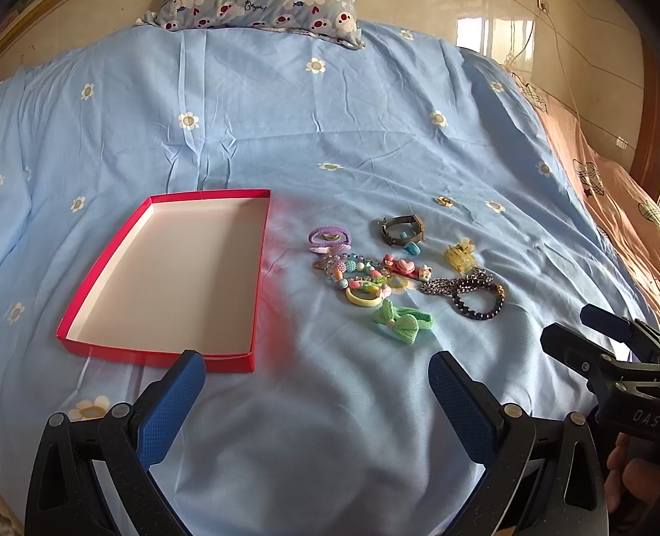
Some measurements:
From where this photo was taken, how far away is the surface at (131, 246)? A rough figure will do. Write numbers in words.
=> Thirty-one centimetres
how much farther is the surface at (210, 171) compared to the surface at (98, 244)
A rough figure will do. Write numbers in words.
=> Seventeen centimetres
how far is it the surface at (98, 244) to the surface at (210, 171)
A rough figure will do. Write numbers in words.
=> Twenty-seven centimetres
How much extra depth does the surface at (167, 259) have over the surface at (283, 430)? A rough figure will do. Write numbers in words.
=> Fourteen centimetres
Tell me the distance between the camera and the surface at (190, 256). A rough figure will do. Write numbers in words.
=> Thirty centimetres
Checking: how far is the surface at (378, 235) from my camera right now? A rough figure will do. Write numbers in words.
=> Thirty-five centimetres
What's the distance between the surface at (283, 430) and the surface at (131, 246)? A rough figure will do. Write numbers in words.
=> Thirty-two centimetres
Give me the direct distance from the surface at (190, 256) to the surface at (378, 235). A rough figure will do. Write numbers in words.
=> Twenty-four centimetres
